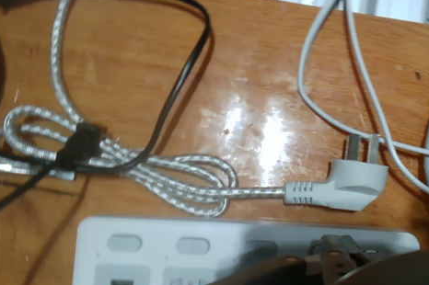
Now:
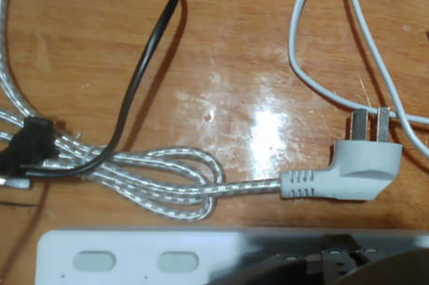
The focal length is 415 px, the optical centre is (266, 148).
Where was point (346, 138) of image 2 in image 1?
[342, 157]
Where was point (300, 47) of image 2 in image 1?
[308, 77]
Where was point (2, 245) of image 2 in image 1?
[47, 228]
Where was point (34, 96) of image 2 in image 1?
[83, 105]
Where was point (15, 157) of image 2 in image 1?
[70, 155]
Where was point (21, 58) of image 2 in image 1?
[73, 72]
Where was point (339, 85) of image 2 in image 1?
[339, 111]
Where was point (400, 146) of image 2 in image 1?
[386, 168]
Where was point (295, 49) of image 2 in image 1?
[304, 79]
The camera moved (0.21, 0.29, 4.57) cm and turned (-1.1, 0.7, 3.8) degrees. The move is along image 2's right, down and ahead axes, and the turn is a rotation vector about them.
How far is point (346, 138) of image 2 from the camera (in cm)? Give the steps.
Match in image 1: (342, 157)
Lens distortion: small
Corrected for the turn = (342, 157) rotated by (1.1, -0.7, -3.8) degrees = (337, 144)
Parallax in x = 337 - 346 = -9 px, too small to triangulate
Depth ≈ 25.1 cm
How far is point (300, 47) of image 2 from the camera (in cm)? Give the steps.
Match in image 1: (308, 77)
Lens distortion: small
Corrected for the turn = (308, 77) rotated by (1.1, -0.7, -3.8) degrees = (298, 66)
Parallax in y = 66 - 47 = 19 px
Pixels from centre = 66 - 148 = -82 px
Depth = (focal length × move down - pixels from centre × move ahead) / parallax = (415 × 0.29 - (-82) × 4.57) / 19 = (120.35 - (-374.74)) / 19 = 495.09 / 19 = 26.1 cm
